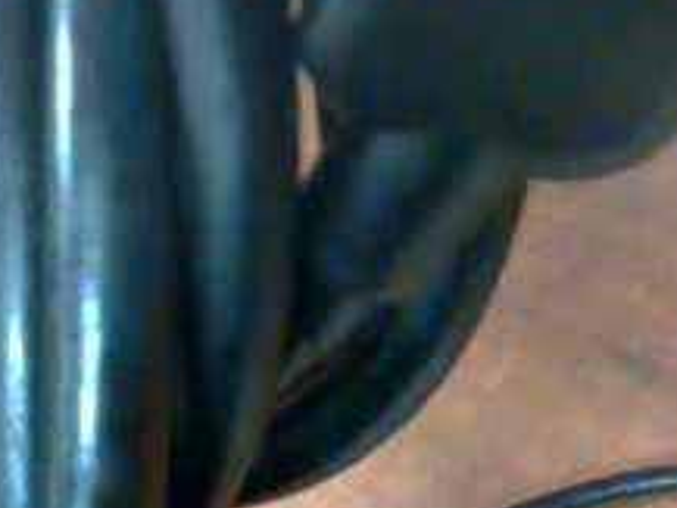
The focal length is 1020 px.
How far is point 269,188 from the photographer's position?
66 mm

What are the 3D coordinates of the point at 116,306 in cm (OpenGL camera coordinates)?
(-1.4, -0.3, -6.3)

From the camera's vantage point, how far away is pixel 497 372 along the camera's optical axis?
0.297 metres

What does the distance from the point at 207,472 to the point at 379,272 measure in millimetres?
19

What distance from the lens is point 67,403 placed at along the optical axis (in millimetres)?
64

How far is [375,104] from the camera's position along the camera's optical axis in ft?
0.212

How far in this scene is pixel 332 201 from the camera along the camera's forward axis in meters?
0.073

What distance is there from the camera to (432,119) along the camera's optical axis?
66 mm

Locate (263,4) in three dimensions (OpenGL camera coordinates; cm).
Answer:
(-0.5, 1.5, -6.2)

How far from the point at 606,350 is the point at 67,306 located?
0.795 feet

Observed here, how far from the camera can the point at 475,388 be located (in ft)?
0.972

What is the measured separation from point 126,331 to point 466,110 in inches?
0.99

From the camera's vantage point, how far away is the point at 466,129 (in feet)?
0.219

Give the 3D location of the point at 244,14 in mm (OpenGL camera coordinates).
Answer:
(-6, 15, -62)

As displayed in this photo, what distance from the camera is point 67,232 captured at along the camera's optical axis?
6.3cm
